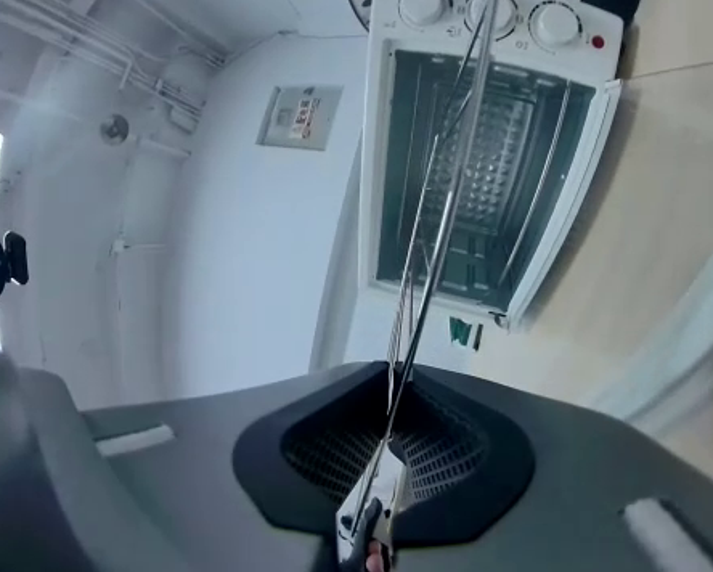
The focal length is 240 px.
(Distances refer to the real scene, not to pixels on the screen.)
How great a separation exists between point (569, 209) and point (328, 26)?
6.071ft

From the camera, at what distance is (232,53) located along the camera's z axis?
1.47m

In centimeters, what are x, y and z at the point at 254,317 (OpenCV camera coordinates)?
(-67.1, 21.4, 160.0)

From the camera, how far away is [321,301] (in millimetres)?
1409

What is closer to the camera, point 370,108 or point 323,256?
point 370,108

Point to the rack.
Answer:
(435,257)

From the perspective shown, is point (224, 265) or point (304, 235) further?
point (224, 265)

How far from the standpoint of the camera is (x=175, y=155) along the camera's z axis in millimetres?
1636

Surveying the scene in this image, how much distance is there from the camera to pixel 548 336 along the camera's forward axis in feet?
0.81

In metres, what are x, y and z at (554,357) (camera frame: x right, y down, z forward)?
(0.219, 0.090, 0.221)

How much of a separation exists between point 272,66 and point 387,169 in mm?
1916

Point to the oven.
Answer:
(490, 118)

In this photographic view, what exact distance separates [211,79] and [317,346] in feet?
7.72

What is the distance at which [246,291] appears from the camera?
1594 mm

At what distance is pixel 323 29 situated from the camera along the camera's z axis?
1.09 meters

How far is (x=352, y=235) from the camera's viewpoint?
4.634 ft

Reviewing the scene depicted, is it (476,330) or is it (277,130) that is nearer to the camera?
(476,330)

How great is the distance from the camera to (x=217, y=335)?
176.8 centimetres

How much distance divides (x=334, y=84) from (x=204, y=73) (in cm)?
133.6
